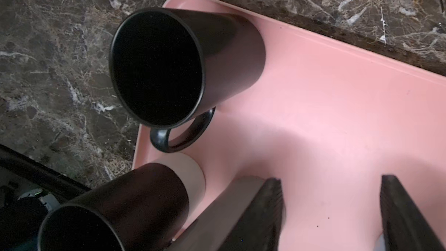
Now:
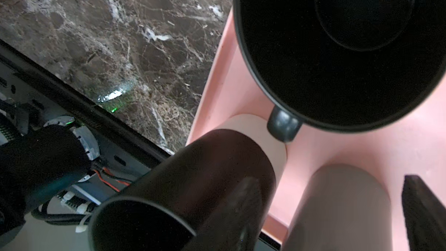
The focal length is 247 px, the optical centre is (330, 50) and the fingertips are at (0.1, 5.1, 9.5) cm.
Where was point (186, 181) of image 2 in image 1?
[111, 196]
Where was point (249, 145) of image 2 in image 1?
[166, 173]
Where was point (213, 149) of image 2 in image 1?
[135, 177]
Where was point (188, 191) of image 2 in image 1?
[111, 200]
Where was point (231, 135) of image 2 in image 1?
[153, 167]
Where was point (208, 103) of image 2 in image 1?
[142, 152]
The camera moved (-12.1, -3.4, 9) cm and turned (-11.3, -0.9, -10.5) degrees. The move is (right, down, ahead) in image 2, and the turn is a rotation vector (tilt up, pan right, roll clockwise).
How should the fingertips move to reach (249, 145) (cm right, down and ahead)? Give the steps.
Same point in image 1: (166, 173)
Lens distortion: small
Corrected for the turn = (166, 173) rotated by (11.3, 0.9, 10.5) degrees = (167, 88)
Parallax in x = 167 − 249 = -82 px
Pixels from centre = 167 − 330 = -163 px
Depth = (focal length × move right − pixels from centre × move ahead) ÷ parallax = (247 × (-12.1) − (-163) × 9) ÷ (-82) = (-2988.7 − (-1467)) ÷ (-82) = -1521.7 ÷ (-82) = 18.6 cm
Right of the camera ≈ -6.1 cm
Down from the camera ≈ 6.6 cm
Offset = (right, down, depth) − fingertips = (-6.1, 6.6, 18.6) − (0.1, 5.1, 9.5) = (-6.2, 1.5, 9.1) cm
If I closed now, would that point be between the fingertips? no
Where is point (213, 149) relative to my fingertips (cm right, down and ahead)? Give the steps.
Same point in image 1: (135, 177)
Lens distortion: small
Corrected for the turn = (135, 177) rotated by (11.3, 0.9, 10.5) degrees = (139, 86)
Parallax in x = 139 − 213 = -74 px
Pixels from centre = 139 − 330 = -191 px
Depth = (focal length × move right − pixels from centre × move ahead) ÷ parallax = (247 × (-12.1) − (-191) × 9) ÷ (-74) = (-2988.7 − (-1719)) ÷ (-74) = -1269.7 ÷ (-74) = 17.2 cm
Right of the camera ≈ -8.2 cm
Down from the camera ≈ 6.5 cm
Offset = (right, down, depth) − fingertips = (-8.2, 6.5, 17.2) − (0.1, 5.1, 9.5) = (-8.3, 1.4, 7.7) cm
If I closed now, would that point be between the fingertips? no
